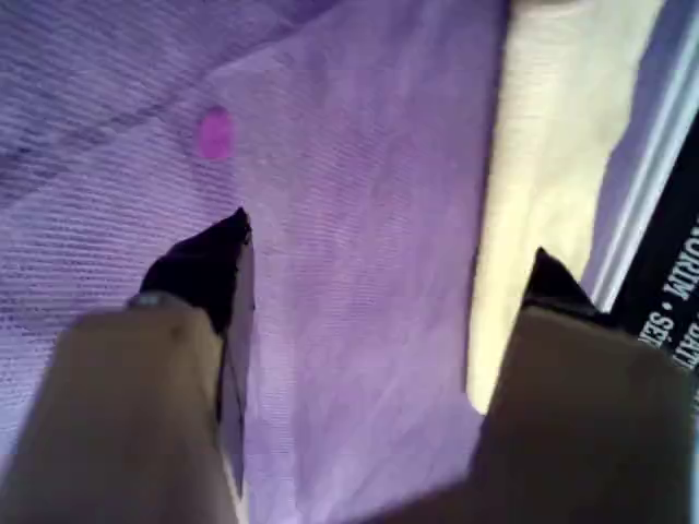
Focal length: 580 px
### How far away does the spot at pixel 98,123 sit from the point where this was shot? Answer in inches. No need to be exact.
Maybe 4 inches.

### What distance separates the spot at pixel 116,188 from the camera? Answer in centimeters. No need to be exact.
Looks like 11 centimeters.

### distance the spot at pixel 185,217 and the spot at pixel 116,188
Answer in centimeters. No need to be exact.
That's roughly 2 centimeters.

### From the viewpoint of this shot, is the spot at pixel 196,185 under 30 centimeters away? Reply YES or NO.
YES

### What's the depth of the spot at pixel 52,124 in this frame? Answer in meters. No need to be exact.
It's about 0.10 meters away.

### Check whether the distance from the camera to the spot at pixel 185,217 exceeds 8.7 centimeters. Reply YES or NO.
YES

